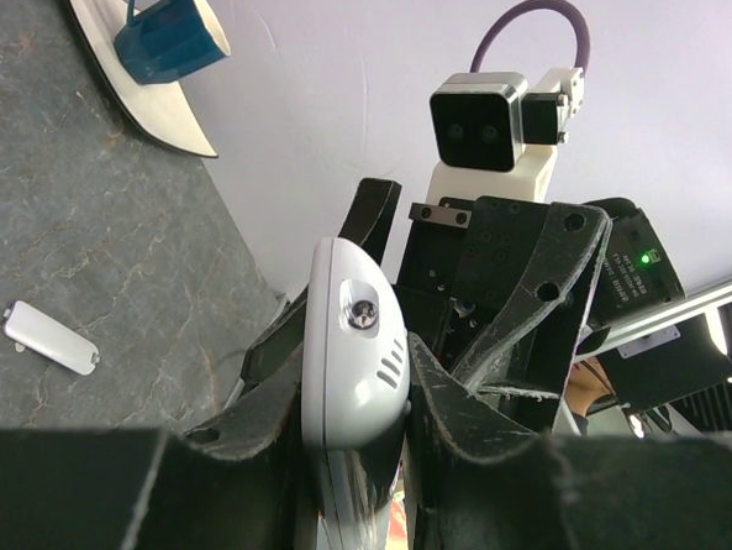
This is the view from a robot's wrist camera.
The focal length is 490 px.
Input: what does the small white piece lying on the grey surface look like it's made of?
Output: it looks like it's made of plastic.
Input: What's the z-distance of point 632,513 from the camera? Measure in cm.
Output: 3.0
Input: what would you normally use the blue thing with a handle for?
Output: drinking from
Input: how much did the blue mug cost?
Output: can't tell from the photo
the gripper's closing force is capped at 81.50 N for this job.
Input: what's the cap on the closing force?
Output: 81.50 N
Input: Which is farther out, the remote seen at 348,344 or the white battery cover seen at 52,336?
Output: white battery cover
